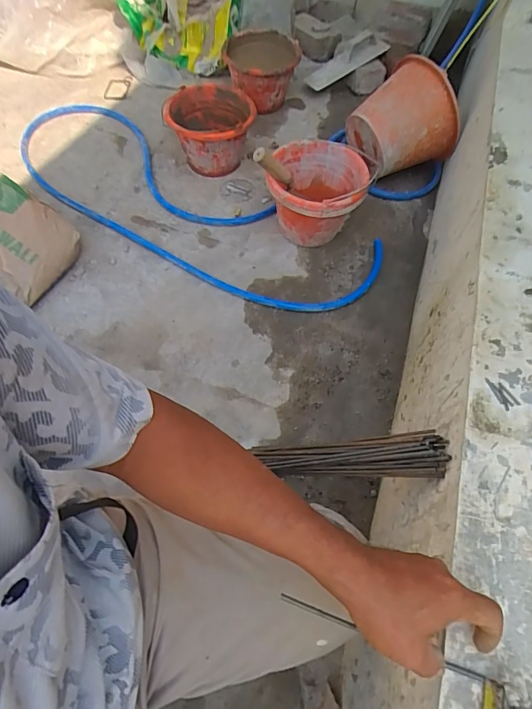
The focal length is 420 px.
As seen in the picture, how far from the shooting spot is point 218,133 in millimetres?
1095

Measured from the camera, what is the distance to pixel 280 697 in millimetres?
663

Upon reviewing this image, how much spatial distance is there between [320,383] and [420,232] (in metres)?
0.546

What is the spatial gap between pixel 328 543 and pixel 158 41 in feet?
5.698

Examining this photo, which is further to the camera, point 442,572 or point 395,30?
point 395,30

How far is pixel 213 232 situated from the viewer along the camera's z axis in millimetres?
1136

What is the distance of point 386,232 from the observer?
3.766 ft

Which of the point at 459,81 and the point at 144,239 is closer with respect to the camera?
the point at 144,239

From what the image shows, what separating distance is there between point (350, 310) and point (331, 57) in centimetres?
107.6

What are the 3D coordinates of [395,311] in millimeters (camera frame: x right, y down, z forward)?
(309, -102, 1007)

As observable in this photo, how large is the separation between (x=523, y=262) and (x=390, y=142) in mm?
634

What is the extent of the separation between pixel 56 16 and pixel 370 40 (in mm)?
1037

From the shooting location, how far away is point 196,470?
36.9 centimetres

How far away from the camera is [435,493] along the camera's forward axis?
0.524m

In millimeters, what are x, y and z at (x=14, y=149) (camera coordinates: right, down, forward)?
(-766, -623, 1290)

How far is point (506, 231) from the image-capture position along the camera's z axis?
25.92 inches

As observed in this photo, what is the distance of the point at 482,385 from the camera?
20.44 inches

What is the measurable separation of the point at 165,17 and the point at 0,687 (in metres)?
1.811

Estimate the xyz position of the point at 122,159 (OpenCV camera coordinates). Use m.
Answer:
(-0.432, -0.586, 1.276)

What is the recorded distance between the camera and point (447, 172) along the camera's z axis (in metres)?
1.166

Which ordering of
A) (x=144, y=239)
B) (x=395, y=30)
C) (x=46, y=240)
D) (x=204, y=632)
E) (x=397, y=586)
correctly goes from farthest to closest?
(x=395, y=30), (x=144, y=239), (x=46, y=240), (x=204, y=632), (x=397, y=586)

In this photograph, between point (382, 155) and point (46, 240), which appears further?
point (382, 155)

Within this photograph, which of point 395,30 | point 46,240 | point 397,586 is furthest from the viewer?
point 395,30
